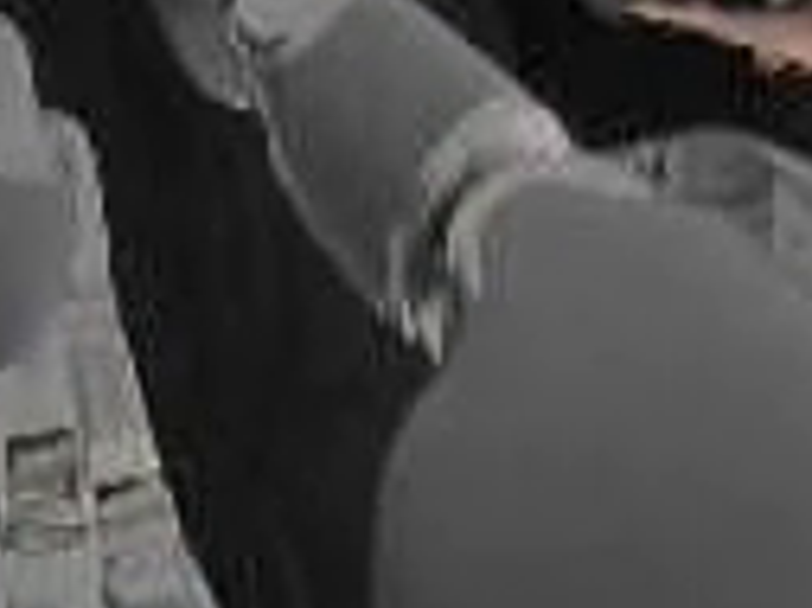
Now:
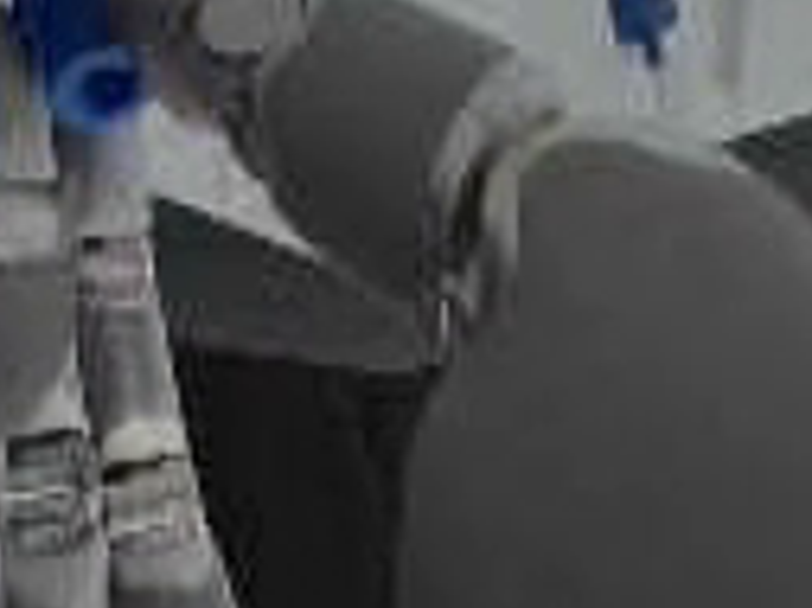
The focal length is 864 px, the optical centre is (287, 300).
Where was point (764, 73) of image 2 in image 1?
out of view
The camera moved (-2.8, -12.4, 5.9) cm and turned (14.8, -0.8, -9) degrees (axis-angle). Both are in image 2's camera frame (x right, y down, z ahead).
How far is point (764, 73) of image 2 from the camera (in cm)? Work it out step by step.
In image 1: out of view, so can't triangulate
Depth: about 21.3 cm
